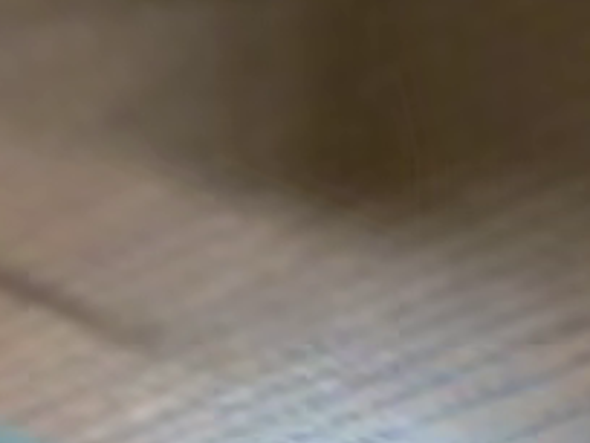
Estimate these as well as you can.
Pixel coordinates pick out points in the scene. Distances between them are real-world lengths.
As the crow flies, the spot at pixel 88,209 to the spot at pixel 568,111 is 9.1cm.
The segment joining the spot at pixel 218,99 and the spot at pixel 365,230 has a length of 3.7cm.
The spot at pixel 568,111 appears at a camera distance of 17.3cm.
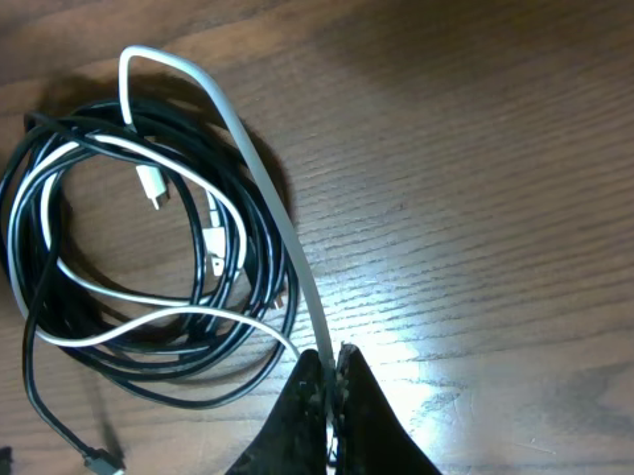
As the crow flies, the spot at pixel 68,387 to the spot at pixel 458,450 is 22.8cm.
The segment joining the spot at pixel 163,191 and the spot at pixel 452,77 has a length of 14.2cm.
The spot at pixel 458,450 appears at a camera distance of 22.5cm.
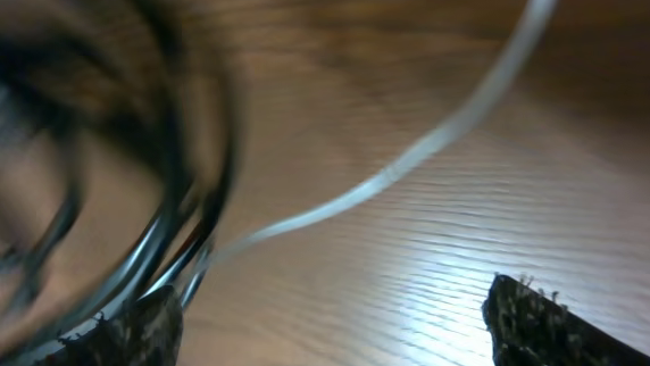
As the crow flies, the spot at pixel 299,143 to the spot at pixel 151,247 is 19.1cm.
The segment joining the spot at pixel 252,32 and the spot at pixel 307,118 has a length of 7.1cm.
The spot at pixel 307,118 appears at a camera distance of 22.2cm.
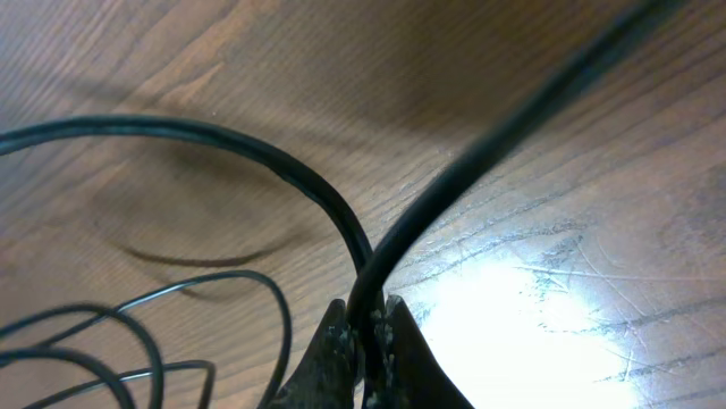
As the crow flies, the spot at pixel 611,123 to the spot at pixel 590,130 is 0.9cm.
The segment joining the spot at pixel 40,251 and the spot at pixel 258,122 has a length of 23.6cm.
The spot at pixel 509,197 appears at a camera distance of 17.7cm.
